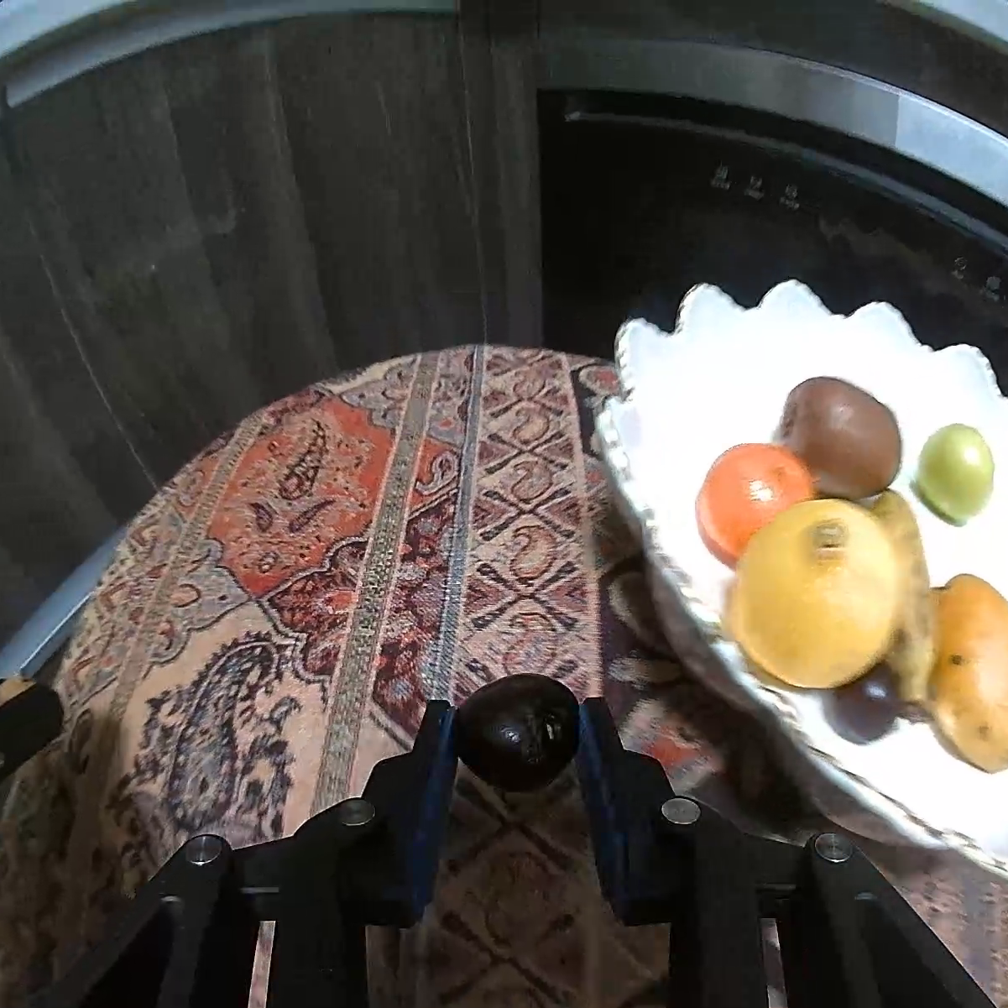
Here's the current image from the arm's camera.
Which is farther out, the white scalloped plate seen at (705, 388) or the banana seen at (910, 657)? white scalloped plate
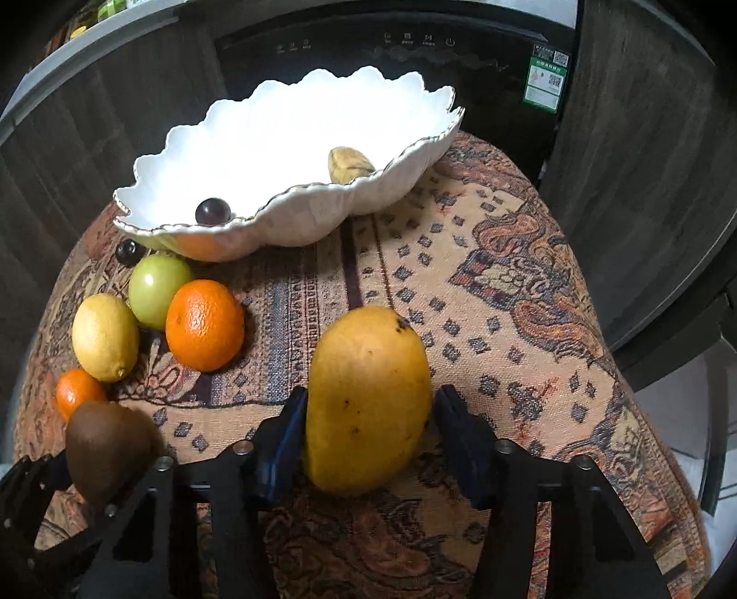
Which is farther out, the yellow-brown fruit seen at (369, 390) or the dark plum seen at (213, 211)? dark plum
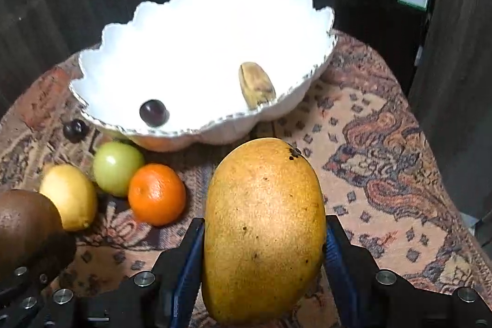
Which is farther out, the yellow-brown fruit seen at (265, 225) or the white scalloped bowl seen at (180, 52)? white scalloped bowl
